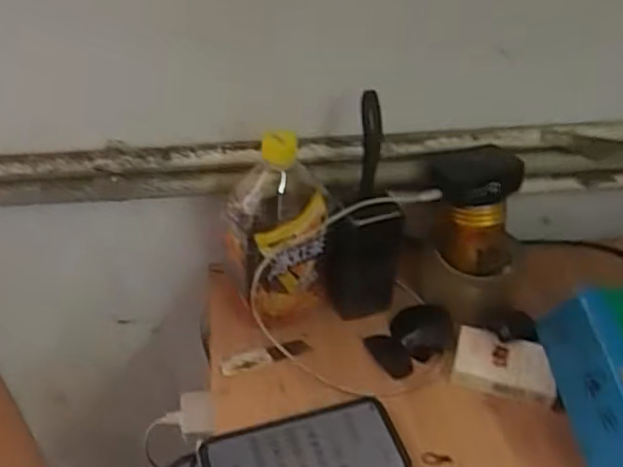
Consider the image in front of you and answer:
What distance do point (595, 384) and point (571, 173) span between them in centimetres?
27.9

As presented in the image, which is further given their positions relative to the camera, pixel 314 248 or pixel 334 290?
pixel 334 290

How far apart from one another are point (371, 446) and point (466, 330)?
15.5cm

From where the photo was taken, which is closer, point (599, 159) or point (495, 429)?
point (495, 429)

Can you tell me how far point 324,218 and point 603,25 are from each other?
327mm

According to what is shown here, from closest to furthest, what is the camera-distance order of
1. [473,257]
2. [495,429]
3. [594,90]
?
[495,429] → [473,257] → [594,90]

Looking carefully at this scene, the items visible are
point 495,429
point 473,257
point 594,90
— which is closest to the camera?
point 495,429

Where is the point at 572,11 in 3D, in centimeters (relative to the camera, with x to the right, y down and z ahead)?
(23.8, -20.3, 61.0)

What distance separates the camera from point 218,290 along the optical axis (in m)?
0.735

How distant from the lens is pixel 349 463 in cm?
53.8

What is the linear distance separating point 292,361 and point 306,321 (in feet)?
0.197

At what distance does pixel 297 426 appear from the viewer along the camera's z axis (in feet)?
1.845

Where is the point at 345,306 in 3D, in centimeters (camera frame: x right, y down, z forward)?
(3.7, 8.1, 73.6)

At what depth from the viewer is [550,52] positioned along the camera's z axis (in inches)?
26.29

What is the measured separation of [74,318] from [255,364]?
28.0 cm

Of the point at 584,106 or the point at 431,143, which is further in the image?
the point at 584,106

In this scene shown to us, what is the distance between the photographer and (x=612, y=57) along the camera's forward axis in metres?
0.684

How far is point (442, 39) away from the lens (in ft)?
2.115

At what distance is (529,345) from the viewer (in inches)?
24.76

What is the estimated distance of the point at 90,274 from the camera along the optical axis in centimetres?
73.3

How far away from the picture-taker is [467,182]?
0.626 metres

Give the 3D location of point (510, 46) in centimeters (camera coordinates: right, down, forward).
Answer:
(19.5, -18.5, 65.6)

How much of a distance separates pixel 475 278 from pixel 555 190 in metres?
0.162
